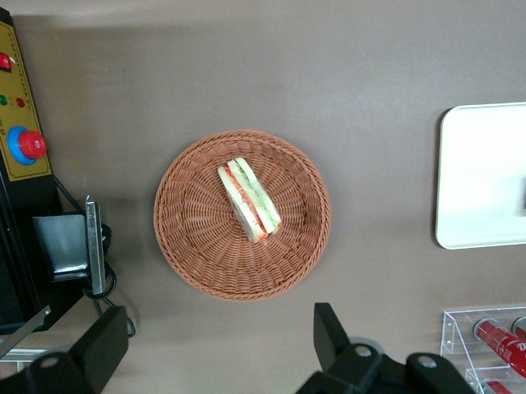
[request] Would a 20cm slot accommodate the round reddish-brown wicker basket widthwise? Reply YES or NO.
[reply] NO
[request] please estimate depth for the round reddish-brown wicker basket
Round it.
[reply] Roughly 56cm.
